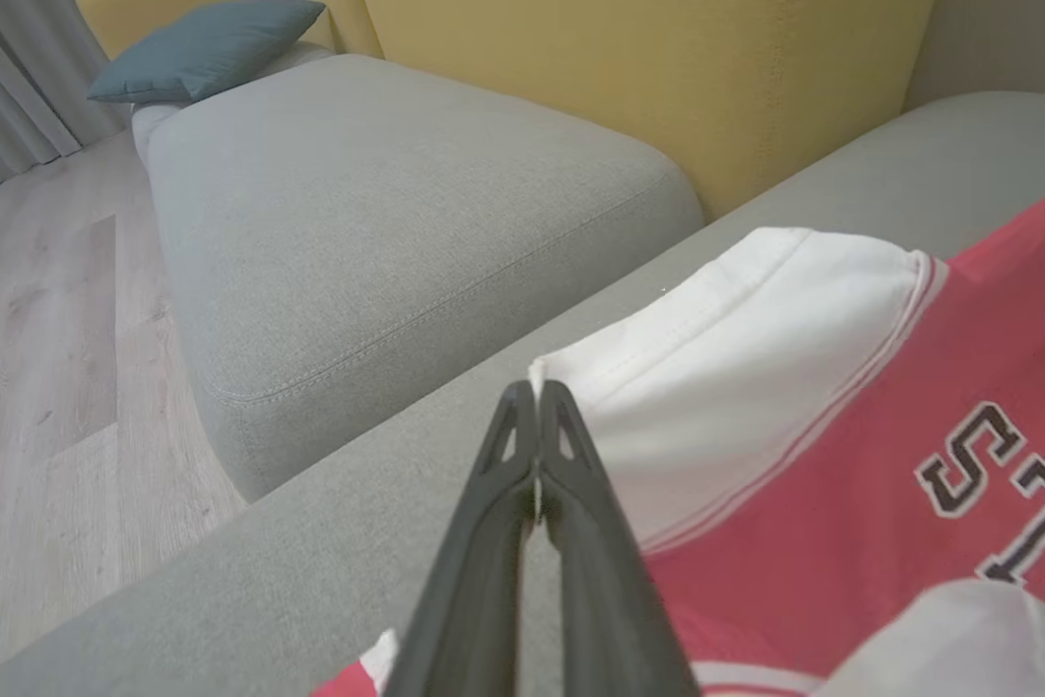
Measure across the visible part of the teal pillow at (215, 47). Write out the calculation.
Actual size ≈ 66.0 cm
Edges: (89, 95), (325, 6)
Size in pixels = √((325 − 89)² + (95 − 6)²) = 252 px
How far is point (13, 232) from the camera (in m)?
1.808
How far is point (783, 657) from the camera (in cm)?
16.7
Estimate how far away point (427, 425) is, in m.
0.303
